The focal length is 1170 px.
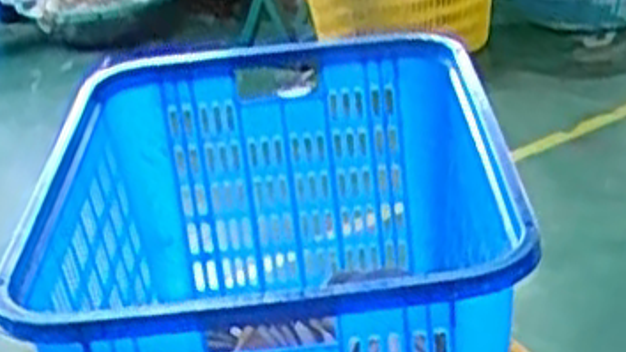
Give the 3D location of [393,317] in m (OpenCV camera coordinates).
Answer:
(0.063, 0.111, 0.913)

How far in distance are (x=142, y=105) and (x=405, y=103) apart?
0.34m

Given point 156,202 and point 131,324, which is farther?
point 156,202

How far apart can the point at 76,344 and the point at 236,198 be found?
59.7cm

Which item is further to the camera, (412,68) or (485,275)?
(412,68)

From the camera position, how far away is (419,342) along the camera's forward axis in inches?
36.83

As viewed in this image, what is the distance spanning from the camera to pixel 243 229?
4.985 ft

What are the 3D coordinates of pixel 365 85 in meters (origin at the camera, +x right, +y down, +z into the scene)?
(0.067, -0.115, 1.497)

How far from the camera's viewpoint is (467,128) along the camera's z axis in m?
1.28

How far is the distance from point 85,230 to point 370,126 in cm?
39.8

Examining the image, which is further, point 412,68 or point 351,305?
point 412,68

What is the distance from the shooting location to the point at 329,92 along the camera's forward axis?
151.1 centimetres

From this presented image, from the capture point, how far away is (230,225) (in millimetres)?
1518

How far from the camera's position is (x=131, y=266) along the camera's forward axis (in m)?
1.46

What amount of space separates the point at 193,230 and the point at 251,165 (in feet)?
0.39

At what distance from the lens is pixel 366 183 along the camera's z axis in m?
1.52

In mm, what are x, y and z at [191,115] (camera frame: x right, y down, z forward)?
(-154, -76, 1509)

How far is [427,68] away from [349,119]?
0.15 metres

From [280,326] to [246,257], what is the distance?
2.014 feet

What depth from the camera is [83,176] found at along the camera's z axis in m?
1.36

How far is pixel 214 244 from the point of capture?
5.022 ft
